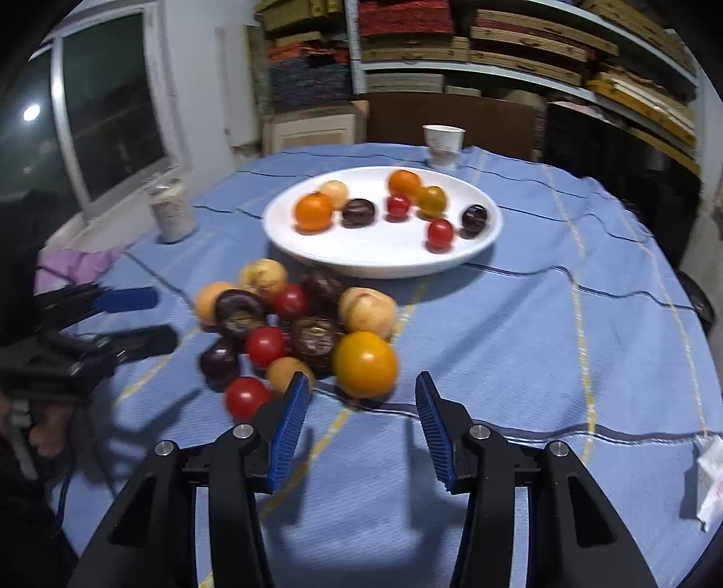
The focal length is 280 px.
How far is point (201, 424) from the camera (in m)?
0.152
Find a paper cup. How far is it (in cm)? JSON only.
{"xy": [443, 146], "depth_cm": 43.0}
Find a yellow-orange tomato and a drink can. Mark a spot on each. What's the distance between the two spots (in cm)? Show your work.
Yellow-orange tomato: at (366, 364), depth ≈ 14.7 cm
Drink can: at (172, 213), depth ≈ 32.1 cm
Gap across the image ≈ 32.9 cm
Depth gap = 32.1 - 14.7 = 17.4 cm
Distance = √(gap across the image² + depth gap²) = √(32.9² + 17.4²) = 37.2 cm
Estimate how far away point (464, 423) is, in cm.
8.2
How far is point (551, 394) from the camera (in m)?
0.148
